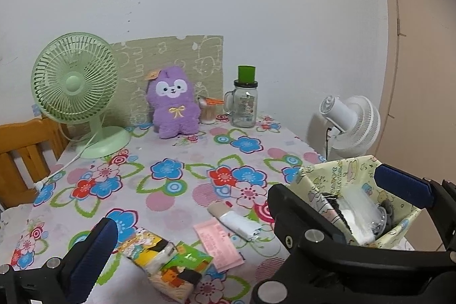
[request] Suppose someone stood far beyond both objects, looking straight back toward the camera. Which would be farther from them, the green desk fan or the purple plush? Answer in JSON.
[reply] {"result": "the green desk fan"}
[request] Counting objects from the left edge of the photo, would the purple plush be counted before the green desk fan? Answer in JSON.
[reply] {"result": "no"}
[request] For a person standing opposite the camera and facing it, which side of the purple plush is the green desk fan on from their point of view, left or right? Answer in JSON.
[reply] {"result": "right"}
